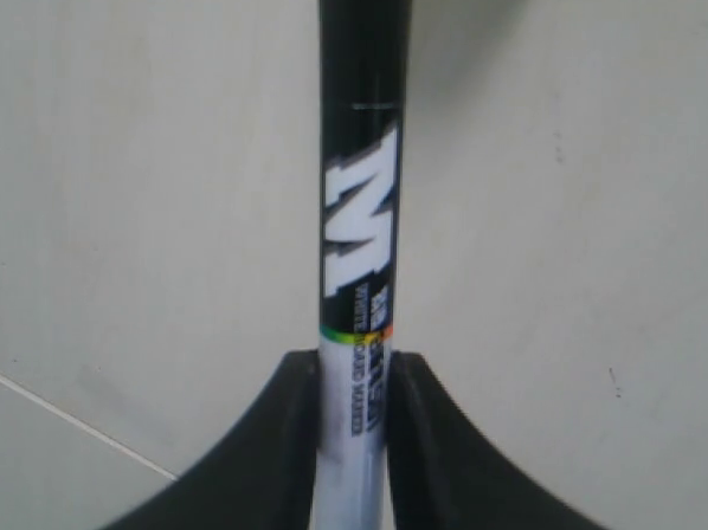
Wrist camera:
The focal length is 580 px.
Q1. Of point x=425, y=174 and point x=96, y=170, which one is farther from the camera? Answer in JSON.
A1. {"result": "point x=96, y=170"}

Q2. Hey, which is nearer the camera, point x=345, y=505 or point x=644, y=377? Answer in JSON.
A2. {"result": "point x=345, y=505"}

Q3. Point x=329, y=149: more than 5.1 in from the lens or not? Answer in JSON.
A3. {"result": false}

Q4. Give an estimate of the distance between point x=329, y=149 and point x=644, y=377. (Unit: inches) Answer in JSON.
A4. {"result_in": 10}

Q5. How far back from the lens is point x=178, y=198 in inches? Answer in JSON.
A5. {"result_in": 13}

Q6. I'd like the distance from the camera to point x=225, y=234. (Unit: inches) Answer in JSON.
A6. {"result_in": 13}

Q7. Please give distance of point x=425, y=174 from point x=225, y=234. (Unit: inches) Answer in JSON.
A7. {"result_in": 5}

